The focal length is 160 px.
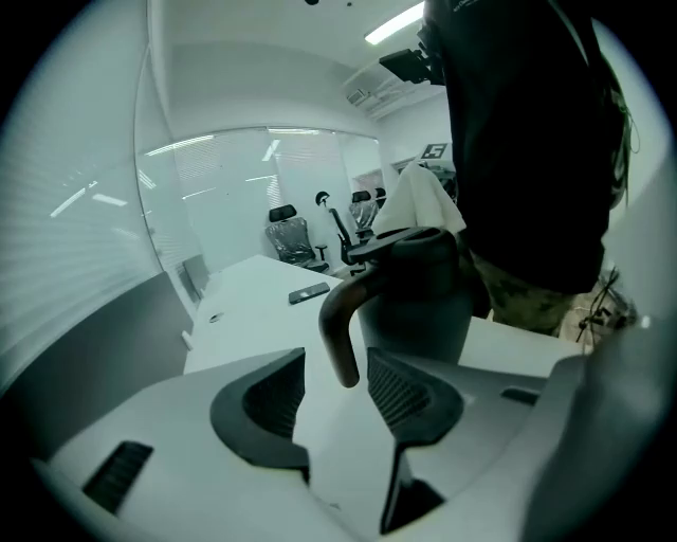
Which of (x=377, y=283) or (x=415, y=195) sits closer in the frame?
(x=377, y=283)

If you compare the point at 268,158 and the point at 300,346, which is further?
the point at 268,158

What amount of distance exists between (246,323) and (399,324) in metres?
0.518

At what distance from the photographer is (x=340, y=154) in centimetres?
257.4

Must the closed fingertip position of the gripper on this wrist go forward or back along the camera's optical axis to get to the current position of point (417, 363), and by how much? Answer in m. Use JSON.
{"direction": "back", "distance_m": 0.046}

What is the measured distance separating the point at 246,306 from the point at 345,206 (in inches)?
102.20

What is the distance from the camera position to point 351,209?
2789mm

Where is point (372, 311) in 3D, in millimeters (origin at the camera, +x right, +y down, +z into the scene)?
(33, 39, 147)

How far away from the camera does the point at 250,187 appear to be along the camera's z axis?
178.6 cm

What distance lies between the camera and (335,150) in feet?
8.236

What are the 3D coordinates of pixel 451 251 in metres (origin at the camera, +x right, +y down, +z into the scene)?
(0.095, -0.017, 0.117)

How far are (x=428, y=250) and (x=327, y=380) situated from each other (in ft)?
0.875

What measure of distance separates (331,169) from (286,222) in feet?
4.414

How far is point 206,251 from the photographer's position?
5.113 feet

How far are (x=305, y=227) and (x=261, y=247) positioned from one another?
65.5 cm

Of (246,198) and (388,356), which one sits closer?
(388,356)

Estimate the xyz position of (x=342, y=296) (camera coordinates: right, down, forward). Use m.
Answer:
(0.003, 0.020, 0.122)

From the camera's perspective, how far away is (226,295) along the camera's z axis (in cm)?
78.3

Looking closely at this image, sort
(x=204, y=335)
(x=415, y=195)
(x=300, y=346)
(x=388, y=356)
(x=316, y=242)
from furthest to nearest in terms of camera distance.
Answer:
(x=316, y=242) → (x=204, y=335) → (x=300, y=346) → (x=415, y=195) → (x=388, y=356)

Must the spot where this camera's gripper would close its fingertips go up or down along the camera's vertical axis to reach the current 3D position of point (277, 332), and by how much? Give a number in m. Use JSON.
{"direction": "down", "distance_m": 0.116}

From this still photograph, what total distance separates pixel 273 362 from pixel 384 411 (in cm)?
7.1

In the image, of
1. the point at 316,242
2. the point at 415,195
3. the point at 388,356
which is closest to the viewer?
the point at 388,356

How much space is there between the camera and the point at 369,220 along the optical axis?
111.71 inches

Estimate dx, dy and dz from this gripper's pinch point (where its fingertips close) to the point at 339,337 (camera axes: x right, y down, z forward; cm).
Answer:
(-0.7, 0.2, 1.8)

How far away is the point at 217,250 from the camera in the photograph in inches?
64.48

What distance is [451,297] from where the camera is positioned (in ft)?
0.405

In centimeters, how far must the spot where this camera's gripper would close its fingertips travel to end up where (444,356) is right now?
11.3
